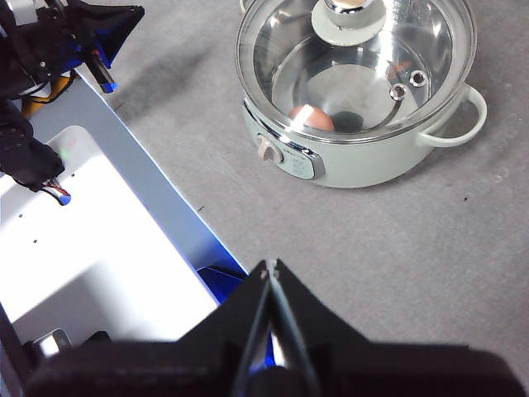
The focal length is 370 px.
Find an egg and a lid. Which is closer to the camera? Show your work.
Egg: pixel (307, 115), depth ≈ 43.7 cm
Lid: pixel (335, 70), depth ≈ 48.8 cm
Depths: 43.7 < 48.8
Closer to the camera: egg
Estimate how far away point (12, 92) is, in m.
0.397
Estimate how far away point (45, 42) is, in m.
0.391
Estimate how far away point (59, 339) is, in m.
0.374
